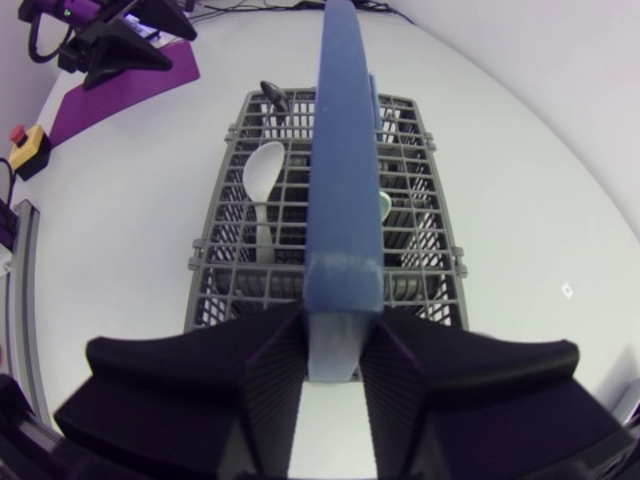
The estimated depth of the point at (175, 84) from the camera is 45 centimeters.
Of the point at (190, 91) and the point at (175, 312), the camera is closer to the point at (175, 312).
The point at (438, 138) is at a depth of 39 centimeters.
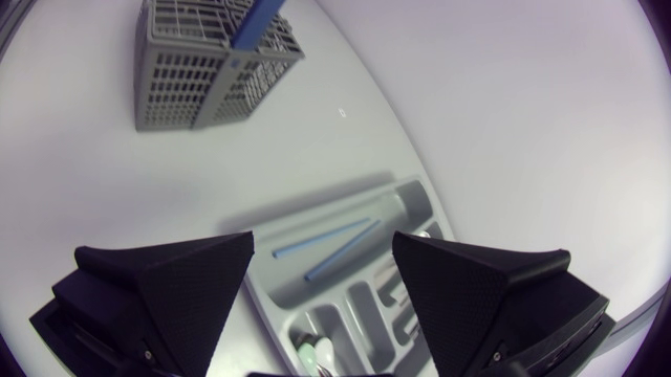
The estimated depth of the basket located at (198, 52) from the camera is 14 centimeters.
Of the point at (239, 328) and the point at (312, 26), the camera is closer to the point at (239, 328).
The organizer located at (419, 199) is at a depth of 42 centimeters.
